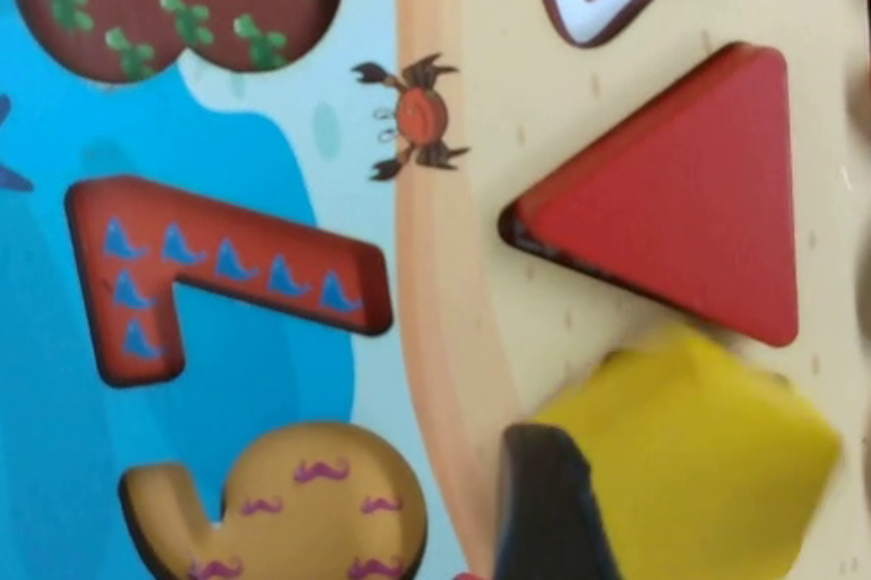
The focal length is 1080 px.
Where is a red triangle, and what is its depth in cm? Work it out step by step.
Location: (691, 197)
Opposite edges: (642, 291), (738, 44)
Apparent size = √((738 − 642)² + (291 − 44)²) = 265 px
Real size ≈ 3.0 cm
Depth = focal length × real size / apparent size = 1080 × 3.0 / 265 = 12.2 cm
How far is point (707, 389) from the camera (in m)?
0.122
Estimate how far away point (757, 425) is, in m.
0.124
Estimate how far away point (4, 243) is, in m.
0.129
